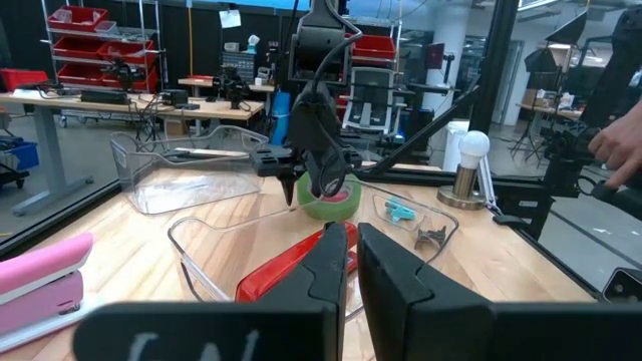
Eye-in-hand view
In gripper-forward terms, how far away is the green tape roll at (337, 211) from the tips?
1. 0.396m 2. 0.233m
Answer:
1
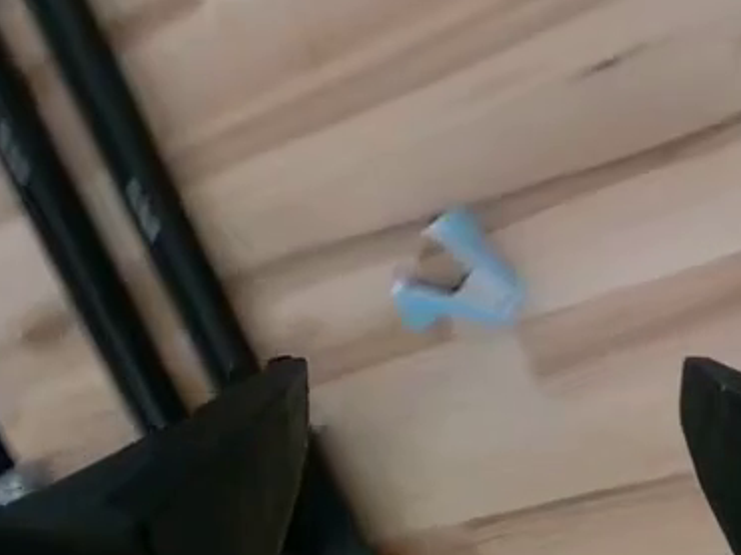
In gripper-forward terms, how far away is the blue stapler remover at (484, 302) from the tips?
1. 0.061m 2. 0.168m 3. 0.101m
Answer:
2
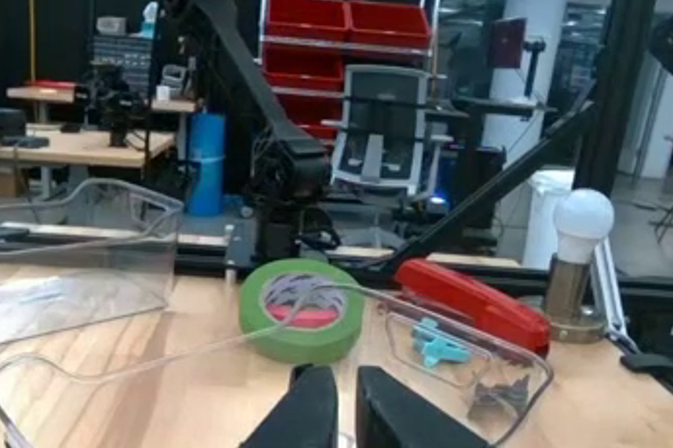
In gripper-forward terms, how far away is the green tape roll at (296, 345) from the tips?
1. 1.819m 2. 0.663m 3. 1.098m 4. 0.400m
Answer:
4
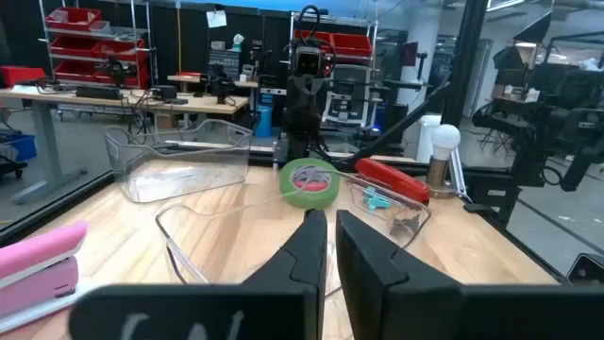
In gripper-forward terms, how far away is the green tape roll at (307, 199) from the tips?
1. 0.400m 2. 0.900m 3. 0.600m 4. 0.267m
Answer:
1
